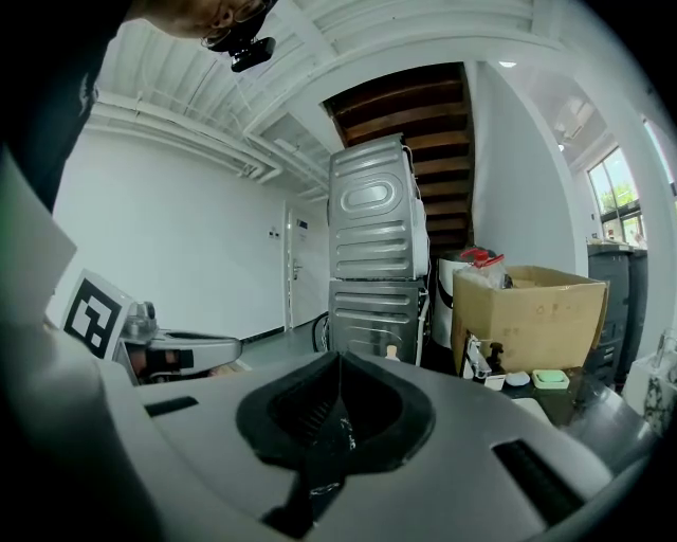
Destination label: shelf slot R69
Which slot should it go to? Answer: Slot R69
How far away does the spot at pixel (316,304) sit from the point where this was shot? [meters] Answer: 3.01 m
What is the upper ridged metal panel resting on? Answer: Another metal appliance
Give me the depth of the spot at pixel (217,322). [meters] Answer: 1.56 m
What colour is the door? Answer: White
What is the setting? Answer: It is an indoor room with white walls, beneath a staircase.
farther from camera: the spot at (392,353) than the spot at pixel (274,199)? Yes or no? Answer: no
